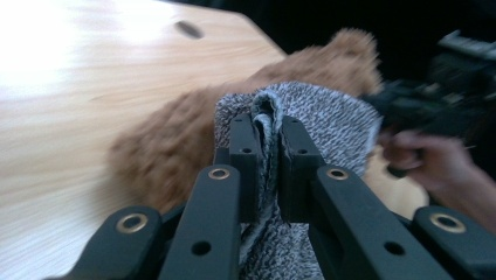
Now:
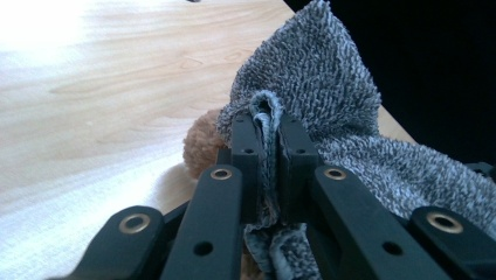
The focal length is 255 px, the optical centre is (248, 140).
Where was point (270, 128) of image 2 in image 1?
moved
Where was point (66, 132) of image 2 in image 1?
[103, 131]
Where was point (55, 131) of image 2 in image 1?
[94, 130]
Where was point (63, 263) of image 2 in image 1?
hidden
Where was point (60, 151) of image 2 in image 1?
[99, 145]
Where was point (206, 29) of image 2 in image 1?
[208, 60]
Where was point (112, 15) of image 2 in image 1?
[133, 45]
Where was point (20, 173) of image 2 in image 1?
[70, 160]
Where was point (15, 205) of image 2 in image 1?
[68, 184]
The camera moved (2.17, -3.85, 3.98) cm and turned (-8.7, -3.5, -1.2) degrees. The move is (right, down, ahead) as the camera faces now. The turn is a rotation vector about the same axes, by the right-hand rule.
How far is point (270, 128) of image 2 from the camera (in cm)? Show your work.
Match in image 1: it moved, so can't triangulate
Estimated depth ≈ 10.1 cm
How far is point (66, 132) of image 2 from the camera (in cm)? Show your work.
Match in image 1: (103, 131)
Lens distortion: small
Without the rotation = (103, 131) rotated by (8.7, 3.5, 1.2) degrees = (121, 90)
Shift in x = 121 - 66 = 55 px
Pixels from centre = 121 - 248 = -127 px
Depth = (focal length × move right - pixels from centre × move ahead) / shift = (255 × 2.17 - (-127) × 3.98) / 55 = (553.35 - (-505.46)) / 55 = 1058.81 / 55 = 19.3 cm
